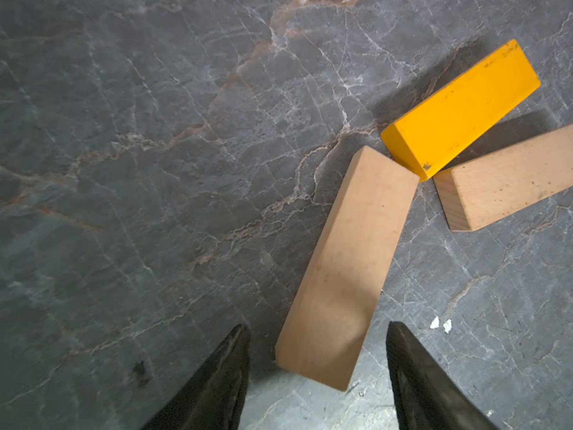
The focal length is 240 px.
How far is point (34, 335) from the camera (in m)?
0.084
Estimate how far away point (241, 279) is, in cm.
10.1
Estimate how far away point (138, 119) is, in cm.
9.9
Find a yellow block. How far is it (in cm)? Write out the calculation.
Pixel: (428, 136)
Edges: (445, 86), (480, 135)
Size in the image = sqrt((480 - 445)^2 + (135 - 86)^2) = 60 px
Real size: about 2.9 cm
Depth = focal length * real size / size in the image = 240 * 2.9 / 60 = 11.6 cm
